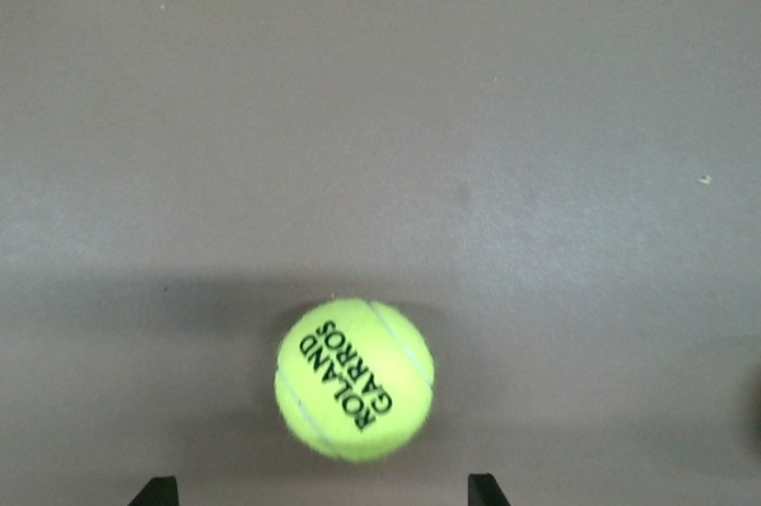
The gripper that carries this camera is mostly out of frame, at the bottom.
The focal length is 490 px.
1. Which side of the fingers is the tennis ball on, and how far over (mm)? A rough figure will do. Positive means right.
11
2. How far does the hand need to go straight ahead to be even with the tennis ball (mm)? A rough figure will do.
28
3. For pointing straight at the tennis ball, is the needed shift up or down in the camera frame?
up
